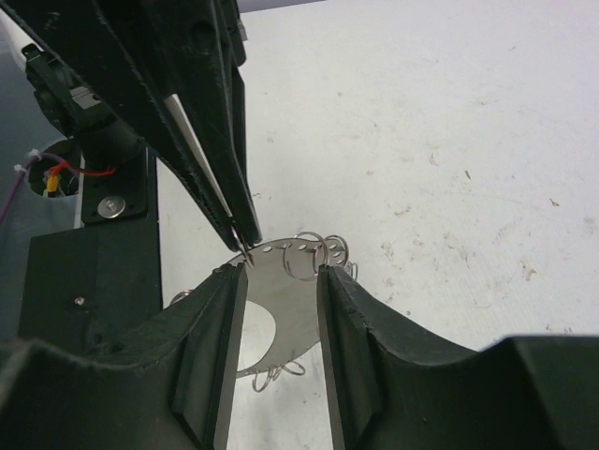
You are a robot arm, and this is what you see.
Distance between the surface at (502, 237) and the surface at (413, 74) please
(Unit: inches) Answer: 10.4
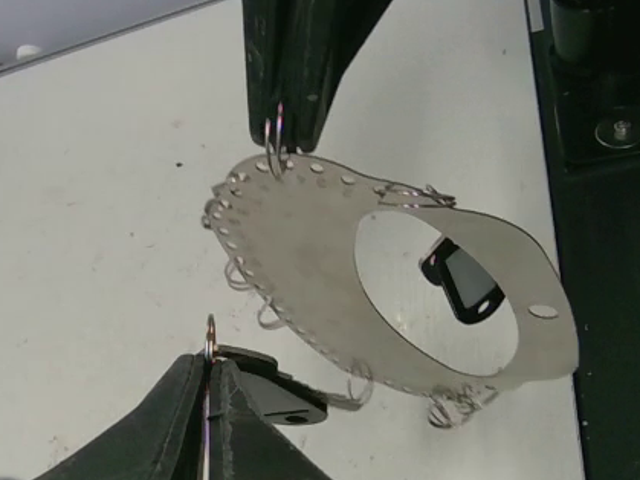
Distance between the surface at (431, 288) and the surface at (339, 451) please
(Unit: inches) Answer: 4.9
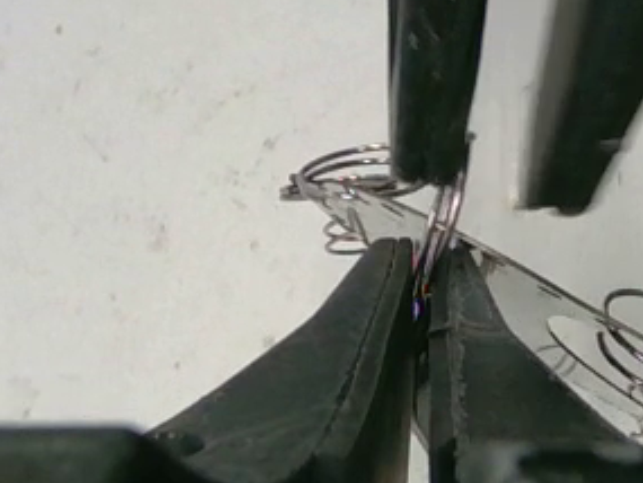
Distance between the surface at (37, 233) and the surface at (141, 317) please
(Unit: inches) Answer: 2.9
